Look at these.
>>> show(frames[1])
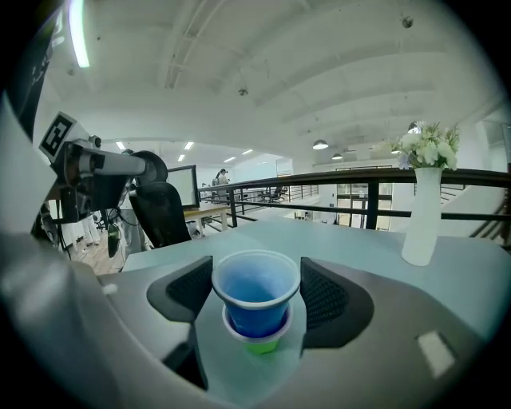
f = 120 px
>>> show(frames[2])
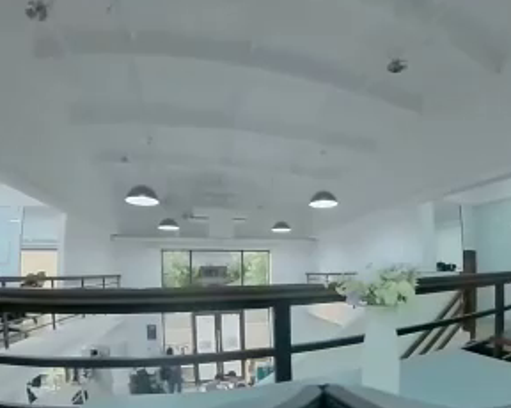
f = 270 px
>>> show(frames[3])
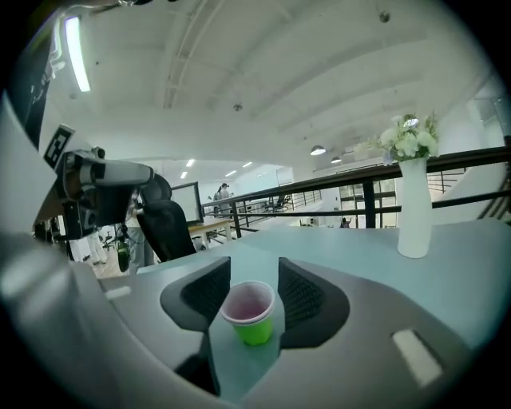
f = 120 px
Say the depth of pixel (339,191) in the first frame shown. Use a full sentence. As far as I can tell, pixel (339,191) in the first frame shown is 20.4 ft from the camera.
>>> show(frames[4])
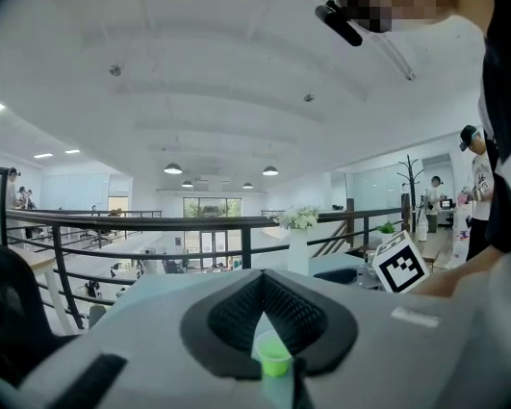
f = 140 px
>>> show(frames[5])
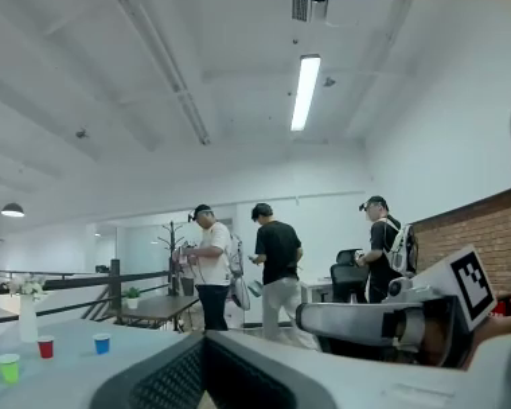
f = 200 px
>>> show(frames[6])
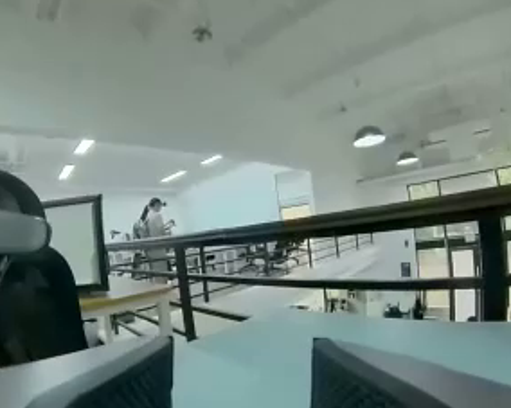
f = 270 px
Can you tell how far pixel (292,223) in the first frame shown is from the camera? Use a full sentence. Pixel (292,223) in the first frame shown lies at roughly 2.1 ft from the camera.
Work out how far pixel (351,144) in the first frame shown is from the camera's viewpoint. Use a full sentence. The camera's distance to pixel (351,144) in the first frame shown comes out to 14.2 ft.
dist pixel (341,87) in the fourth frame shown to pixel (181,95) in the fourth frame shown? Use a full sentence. Going straight from pixel (341,87) in the fourth frame shown to pixel (181,95) in the fourth frame shown covers 11.3 ft.
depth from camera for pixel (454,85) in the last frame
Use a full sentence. The z-distance from the camera to pixel (454,85) in the last frame is 14.1 ft.
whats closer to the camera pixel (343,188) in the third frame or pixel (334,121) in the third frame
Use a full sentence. Weighing pixel (343,188) in the third frame against pixel (334,121) in the third frame for camera distance, the nearer is pixel (334,121) in the third frame.
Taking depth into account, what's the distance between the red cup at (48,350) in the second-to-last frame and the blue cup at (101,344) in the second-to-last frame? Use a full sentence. The actual distance between the red cup at (48,350) in the second-to-last frame and the blue cup at (101,344) in the second-to-last frame is close to 0.7 ft.
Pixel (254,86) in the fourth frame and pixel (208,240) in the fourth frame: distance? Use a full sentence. The Euclidean distance from pixel (254,86) in the fourth frame to pixel (208,240) in the fourth frame measures 22.3 ft.
